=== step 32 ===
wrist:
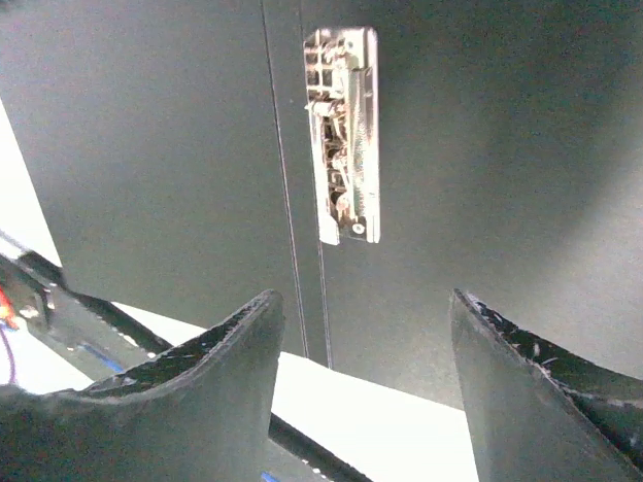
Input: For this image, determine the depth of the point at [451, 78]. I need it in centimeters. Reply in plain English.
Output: The image puts the point at [451, 78] at a depth of 17.2 centimetres.
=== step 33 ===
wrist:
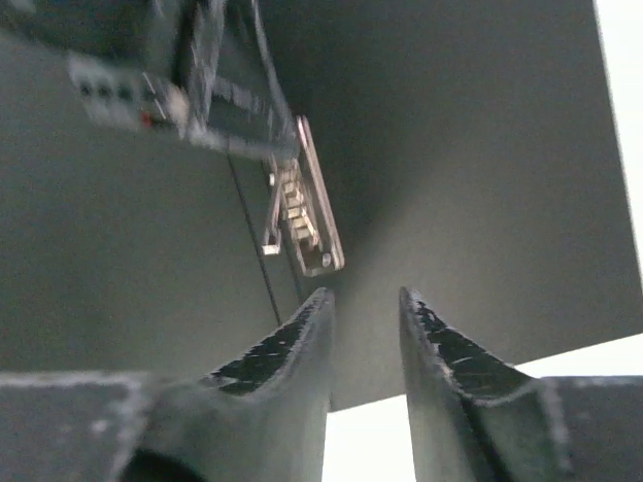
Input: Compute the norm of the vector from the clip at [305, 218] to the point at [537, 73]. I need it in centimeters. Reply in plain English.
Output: The direct distance between the clip at [305, 218] and the point at [537, 73] works out to 17.7 centimetres.
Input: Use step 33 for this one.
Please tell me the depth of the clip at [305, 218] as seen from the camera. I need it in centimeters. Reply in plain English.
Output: The depth of the clip at [305, 218] is 29.7 centimetres.
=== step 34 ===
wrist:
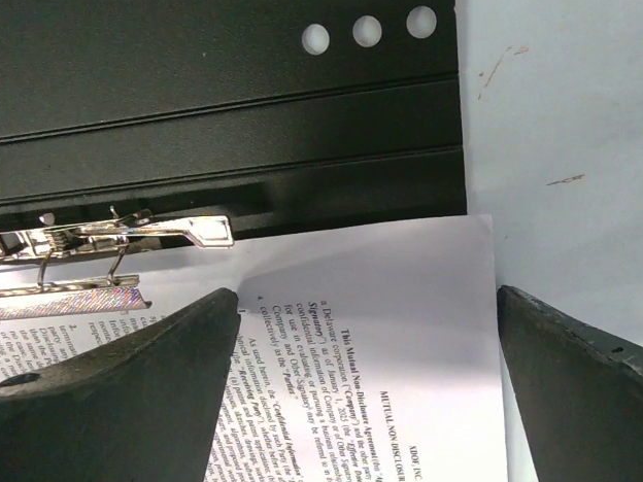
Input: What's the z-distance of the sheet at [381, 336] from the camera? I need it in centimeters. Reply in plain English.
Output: Along the camera's viewing axis, the sheet at [381, 336] is 15.5 centimetres out.
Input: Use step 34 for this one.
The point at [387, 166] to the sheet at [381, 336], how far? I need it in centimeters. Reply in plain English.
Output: The straight-line distance between the point at [387, 166] and the sheet at [381, 336] is 6.1 centimetres.
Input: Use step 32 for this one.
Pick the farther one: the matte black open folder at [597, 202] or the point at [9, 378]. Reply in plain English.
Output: Looking at the matte black open folder at [597, 202] and the point at [9, 378], the one further back is the point at [9, 378].
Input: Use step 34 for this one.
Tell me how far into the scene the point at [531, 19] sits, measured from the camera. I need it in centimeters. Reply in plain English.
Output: In camera coordinates, the point at [531, 19] has a depth of 11.0 centimetres.
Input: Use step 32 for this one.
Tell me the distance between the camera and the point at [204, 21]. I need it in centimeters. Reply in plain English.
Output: Measured from the camera, the point at [204, 21] is 22.1 centimetres away.
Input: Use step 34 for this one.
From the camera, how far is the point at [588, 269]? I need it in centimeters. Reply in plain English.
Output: The point at [588, 269] has a depth from the camera of 13.2 centimetres.
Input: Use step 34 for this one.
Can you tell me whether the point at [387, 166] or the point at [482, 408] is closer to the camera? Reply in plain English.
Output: Of the point at [387, 166] and the point at [482, 408], nearest the camera position is the point at [387, 166].
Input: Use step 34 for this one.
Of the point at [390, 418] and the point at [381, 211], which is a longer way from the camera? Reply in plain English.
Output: Of the two, the point at [390, 418] and the point at [381, 211], the farther is the point at [390, 418].
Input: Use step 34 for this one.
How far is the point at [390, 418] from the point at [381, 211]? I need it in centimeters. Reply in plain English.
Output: Between the point at [390, 418] and the point at [381, 211], the distance is 8.4 centimetres.
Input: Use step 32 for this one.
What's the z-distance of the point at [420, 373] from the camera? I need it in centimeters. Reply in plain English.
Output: The camera's distance to the point at [420, 373] comes out to 25.6 centimetres.
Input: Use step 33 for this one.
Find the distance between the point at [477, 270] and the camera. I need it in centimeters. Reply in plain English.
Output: The point at [477, 270] has a depth from the camera of 29.4 centimetres.
